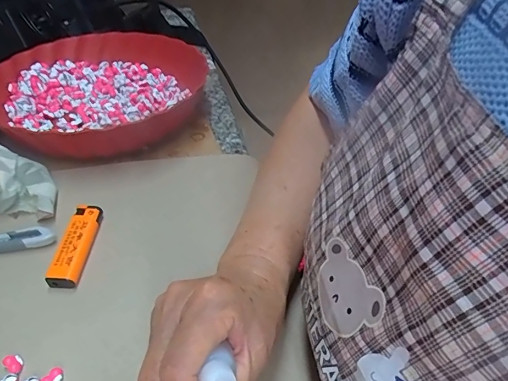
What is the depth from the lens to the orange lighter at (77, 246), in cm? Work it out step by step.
Edge pixels: (90, 205), (58, 288)
True size across the line of sight ≈ 7.4 cm
Apparent size = sqrt((90 - 58)^2 + (288 - 205)^2) = 89 px
Focal length ≈ 400 px
Distance from the camera = focal length * true size / apparent size = 400 * 7.4 / 89 = 33.3 cm
